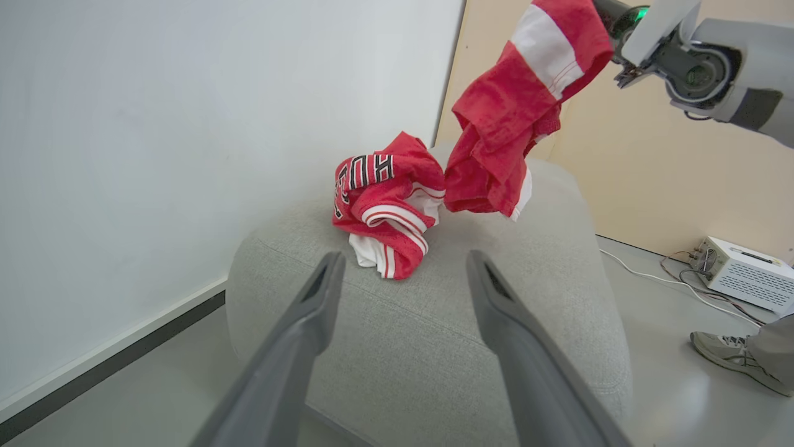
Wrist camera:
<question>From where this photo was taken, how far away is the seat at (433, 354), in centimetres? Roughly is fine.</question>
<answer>33 cm.</answer>
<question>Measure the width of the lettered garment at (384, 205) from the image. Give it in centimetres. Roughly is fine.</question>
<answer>14 cm.</answer>
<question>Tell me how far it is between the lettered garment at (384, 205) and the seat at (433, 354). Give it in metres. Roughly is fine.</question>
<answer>0.18 m.</answer>
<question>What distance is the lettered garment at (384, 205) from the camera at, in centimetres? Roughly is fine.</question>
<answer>36 cm.</answer>
